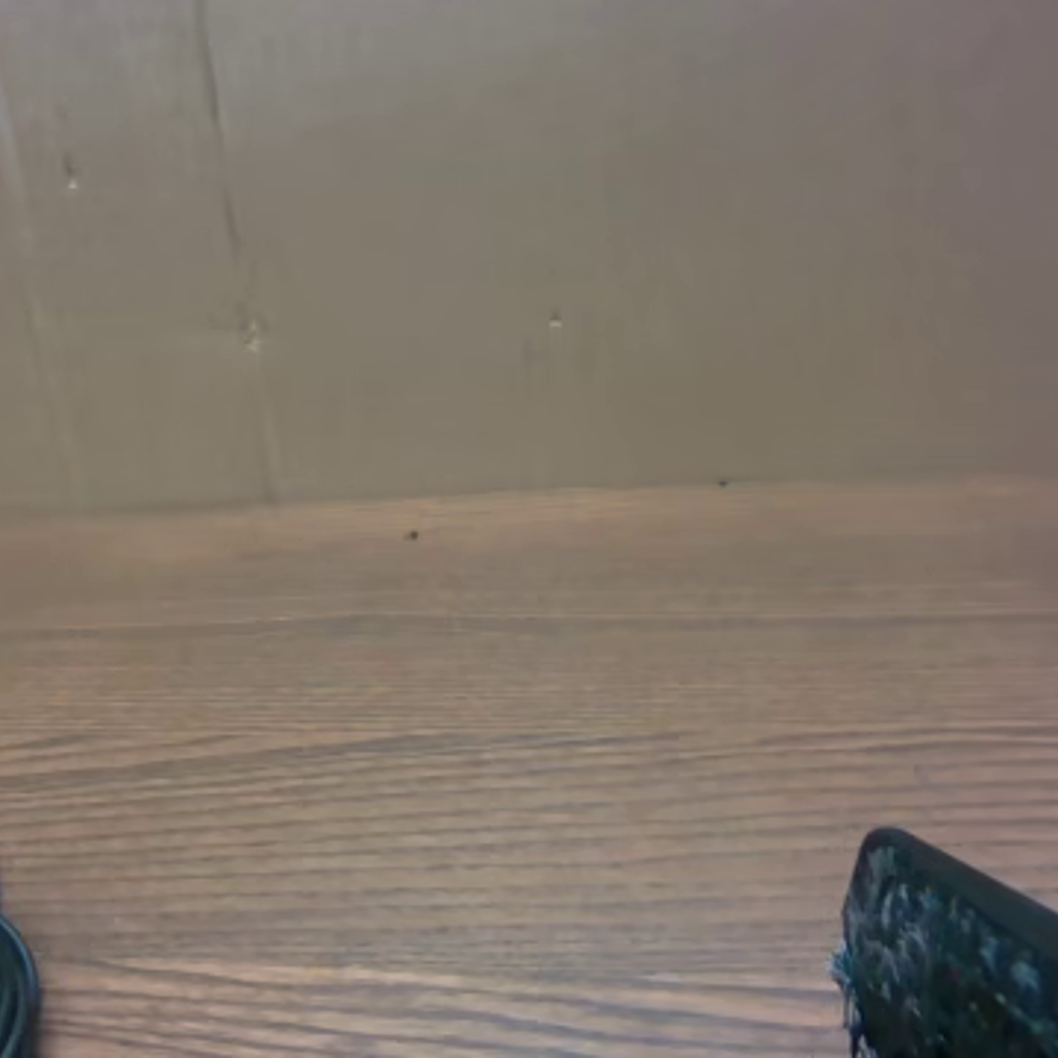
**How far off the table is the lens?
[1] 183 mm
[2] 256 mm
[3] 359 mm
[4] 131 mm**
2

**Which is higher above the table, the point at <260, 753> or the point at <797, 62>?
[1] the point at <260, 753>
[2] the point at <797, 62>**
2

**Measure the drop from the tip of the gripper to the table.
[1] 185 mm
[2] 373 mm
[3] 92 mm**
1

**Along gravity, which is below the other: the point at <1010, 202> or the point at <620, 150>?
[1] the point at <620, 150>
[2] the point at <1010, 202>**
2

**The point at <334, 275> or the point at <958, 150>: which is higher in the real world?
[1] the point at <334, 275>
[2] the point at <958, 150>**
2

